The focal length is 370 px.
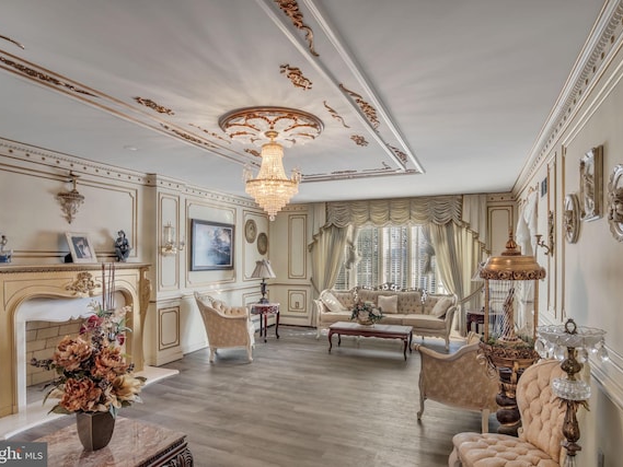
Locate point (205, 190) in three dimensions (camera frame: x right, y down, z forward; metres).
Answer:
(-1.84, -0.74, 6.54)

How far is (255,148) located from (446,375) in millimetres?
2954

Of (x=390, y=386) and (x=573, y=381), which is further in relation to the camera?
(x=390, y=386)

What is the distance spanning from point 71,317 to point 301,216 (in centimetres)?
499

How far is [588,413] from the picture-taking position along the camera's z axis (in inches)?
84.3

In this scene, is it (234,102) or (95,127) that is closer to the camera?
(234,102)

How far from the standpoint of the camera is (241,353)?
607cm

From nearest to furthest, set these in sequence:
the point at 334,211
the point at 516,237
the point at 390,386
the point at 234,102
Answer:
the point at 234,102 → the point at 390,386 → the point at 516,237 → the point at 334,211

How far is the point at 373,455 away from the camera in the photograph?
2.94 metres

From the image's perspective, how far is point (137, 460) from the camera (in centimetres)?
184

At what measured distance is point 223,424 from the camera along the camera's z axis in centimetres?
352

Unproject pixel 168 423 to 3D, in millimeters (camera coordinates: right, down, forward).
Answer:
(-1339, 1781, 3533)

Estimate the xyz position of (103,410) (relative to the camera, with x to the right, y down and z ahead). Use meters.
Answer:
(-1.00, 0.86, 1.83)

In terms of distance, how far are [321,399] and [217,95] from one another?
324cm

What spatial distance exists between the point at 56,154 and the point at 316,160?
2.96m

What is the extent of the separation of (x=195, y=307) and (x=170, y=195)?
1.91 m

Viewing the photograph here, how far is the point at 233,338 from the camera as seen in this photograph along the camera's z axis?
5.63 metres

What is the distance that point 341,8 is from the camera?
5.40 ft

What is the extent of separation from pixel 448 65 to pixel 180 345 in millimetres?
5441

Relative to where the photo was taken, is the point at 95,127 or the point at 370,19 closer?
the point at 370,19

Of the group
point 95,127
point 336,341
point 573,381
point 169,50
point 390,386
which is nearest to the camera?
point 573,381

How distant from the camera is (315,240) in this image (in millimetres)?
8227

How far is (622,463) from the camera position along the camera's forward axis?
5.35 ft
